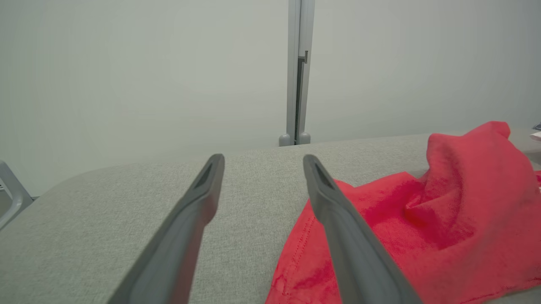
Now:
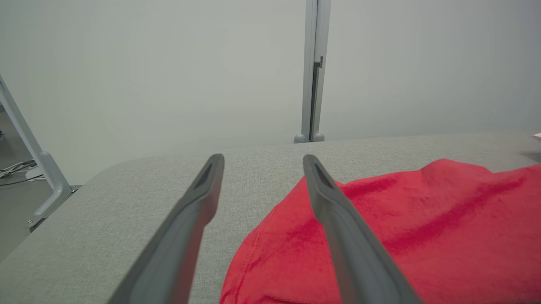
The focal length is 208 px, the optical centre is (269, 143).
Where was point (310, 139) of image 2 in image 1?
[295, 139]
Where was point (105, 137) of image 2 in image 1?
[67, 142]
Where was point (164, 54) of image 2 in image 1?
[130, 47]
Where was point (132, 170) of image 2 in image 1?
[87, 185]
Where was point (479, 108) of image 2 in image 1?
[463, 105]
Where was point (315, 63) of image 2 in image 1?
[299, 58]
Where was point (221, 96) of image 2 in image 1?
[198, 95]
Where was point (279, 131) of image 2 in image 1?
[262, 132]
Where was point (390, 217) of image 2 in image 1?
[395, 242]
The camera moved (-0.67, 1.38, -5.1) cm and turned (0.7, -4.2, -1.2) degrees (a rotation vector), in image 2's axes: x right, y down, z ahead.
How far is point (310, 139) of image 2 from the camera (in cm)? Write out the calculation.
Match in image 1: (295, 139)
Lens distortion: small
Without the rotation = (295, 139) rotated by (-0.7, 4.2, 1.2) degrees = (311, 142)
Disparity in y = 142 - 139 = 3 px, too small to triangulate
Depth by eye ≈ 78.7 cm
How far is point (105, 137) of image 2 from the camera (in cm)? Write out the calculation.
Match in image 1: (67, 142)
Lens distortion: too large to triangulate
Depth by eye ≈ 76.6 cm
